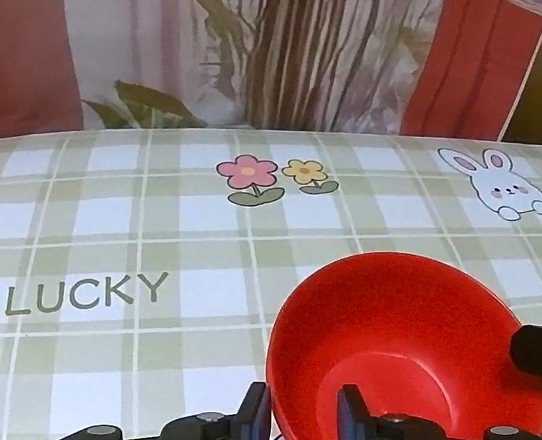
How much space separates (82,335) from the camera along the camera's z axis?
22.4 cm

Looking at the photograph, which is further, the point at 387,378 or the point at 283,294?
the point at 283,294

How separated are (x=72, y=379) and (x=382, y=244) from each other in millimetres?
186

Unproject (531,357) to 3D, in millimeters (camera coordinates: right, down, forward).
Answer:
(105, 53, 175)

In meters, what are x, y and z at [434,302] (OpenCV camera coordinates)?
(0.073, 0.036, 0.212)

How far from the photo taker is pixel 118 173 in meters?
0.312

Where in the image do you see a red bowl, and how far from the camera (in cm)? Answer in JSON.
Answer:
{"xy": [403, 347], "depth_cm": 21.8}

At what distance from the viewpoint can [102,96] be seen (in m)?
0.368

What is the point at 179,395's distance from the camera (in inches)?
8.20

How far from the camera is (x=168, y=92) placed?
0.376m

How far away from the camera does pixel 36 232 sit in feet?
0.880

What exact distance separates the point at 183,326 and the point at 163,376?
28 mm

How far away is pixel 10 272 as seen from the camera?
0.246 meters

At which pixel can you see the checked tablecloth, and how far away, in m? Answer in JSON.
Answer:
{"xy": [43, 293], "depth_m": 0.239}

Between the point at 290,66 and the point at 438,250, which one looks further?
the point at 290,66

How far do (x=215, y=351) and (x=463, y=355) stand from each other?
0.115 m

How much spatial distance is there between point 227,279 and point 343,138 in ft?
0.554

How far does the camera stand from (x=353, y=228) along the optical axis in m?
0.295

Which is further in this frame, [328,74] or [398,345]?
[328,74]
